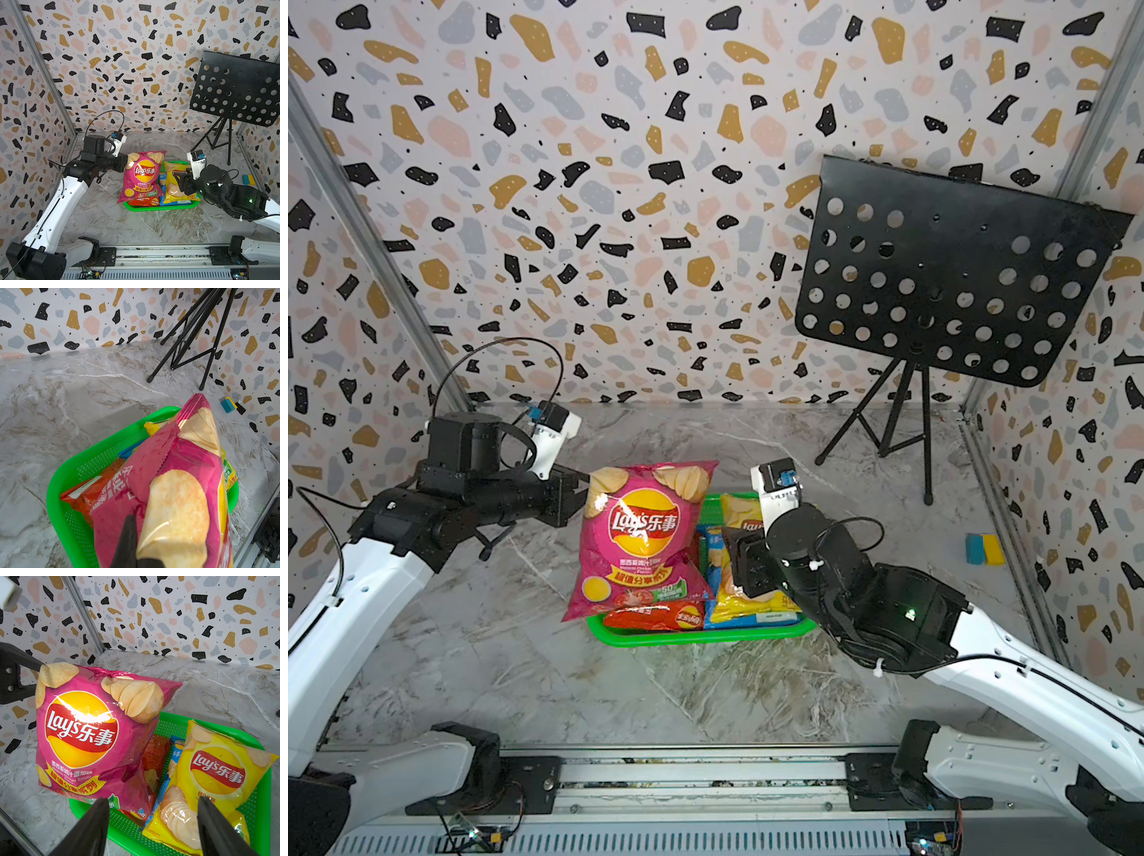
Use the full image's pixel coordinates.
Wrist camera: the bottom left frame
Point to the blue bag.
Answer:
(176,754)

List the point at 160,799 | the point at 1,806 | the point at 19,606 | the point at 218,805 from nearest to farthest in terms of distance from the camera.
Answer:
the point at 218,805
the point at 160,799
the point at 1,806
the point at 19,606

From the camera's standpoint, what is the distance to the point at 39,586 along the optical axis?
0.607 metres

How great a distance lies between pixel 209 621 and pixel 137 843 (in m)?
0.616

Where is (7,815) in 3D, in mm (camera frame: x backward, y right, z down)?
(-477, -369, 261)

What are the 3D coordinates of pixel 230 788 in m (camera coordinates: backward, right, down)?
(-0.222, 0.135, 0.099)

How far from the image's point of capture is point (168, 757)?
0.430 metres

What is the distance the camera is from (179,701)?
53.1 centimetres

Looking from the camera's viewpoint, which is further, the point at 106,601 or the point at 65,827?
the point at 106,601

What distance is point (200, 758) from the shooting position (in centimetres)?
26.0

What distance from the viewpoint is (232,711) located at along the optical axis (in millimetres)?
457

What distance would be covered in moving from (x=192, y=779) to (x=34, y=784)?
489 mm

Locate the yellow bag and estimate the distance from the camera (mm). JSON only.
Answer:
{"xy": [215, 769], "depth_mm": 241}

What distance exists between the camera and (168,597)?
532 mm

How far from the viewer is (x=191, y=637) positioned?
0.598m

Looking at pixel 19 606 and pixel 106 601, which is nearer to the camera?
pixel 19 606

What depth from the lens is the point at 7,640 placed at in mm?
576

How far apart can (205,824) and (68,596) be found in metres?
0.878

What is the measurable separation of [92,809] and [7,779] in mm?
629
